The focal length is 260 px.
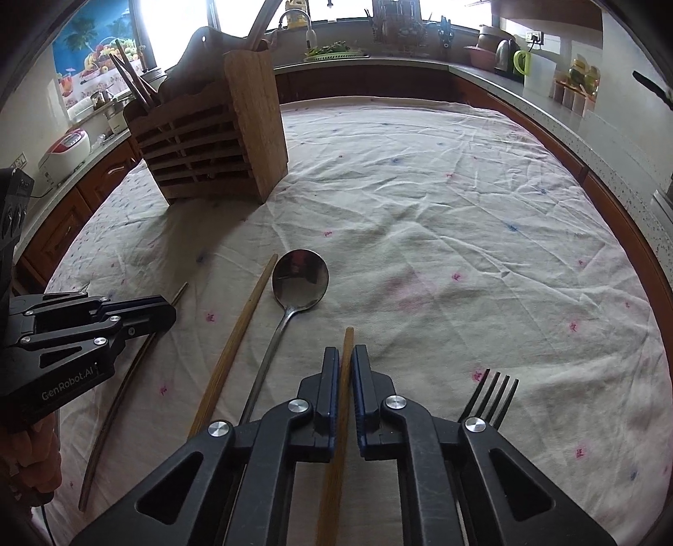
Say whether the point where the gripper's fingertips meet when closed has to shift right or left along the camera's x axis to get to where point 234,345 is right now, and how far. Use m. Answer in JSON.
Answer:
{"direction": "left", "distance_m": 0.061}

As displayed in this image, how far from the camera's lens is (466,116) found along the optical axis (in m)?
0.333

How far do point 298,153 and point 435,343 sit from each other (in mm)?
253

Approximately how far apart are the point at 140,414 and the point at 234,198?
202 mm

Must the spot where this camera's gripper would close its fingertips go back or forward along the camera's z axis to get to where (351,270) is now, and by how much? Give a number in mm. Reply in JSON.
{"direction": "forward", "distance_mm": 31}

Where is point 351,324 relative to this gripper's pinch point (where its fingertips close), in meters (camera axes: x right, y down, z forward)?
(0.004, -0.017, 0.010)

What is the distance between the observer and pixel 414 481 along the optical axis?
45 mm

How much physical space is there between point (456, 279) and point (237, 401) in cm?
14.3

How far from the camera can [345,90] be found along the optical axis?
0.907m

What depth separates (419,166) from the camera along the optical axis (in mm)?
231

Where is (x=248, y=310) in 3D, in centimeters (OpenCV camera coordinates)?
(-5.5, 1.3, 14.7)

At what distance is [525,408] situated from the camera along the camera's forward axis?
98mm

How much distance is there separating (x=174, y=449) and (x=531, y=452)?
18.7 centimetres

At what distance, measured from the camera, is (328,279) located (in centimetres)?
15.0

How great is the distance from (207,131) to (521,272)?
0.260 metres

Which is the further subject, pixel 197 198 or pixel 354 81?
pixel 354 81

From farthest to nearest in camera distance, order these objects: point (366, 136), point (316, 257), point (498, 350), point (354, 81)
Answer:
1. point (354, 81)
2. point (366, 136)
3. point (316, 257)
4. point (498, 350)

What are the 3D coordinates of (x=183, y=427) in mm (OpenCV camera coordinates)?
(-87, 77, 107)

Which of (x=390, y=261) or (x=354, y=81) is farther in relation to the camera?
(x=354, y=81)

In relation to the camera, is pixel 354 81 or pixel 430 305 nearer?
pixel 430 305

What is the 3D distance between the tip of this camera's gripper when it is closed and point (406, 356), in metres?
0.032

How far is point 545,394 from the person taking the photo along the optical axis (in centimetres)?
9.9

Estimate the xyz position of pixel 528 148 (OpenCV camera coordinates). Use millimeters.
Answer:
(272, -204, 263)

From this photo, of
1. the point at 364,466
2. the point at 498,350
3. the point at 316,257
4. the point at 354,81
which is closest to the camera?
the point at 364,466

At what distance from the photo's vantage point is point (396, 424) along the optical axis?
70 millimetres

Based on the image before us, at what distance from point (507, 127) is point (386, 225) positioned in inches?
14.07

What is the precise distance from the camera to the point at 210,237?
194 mm
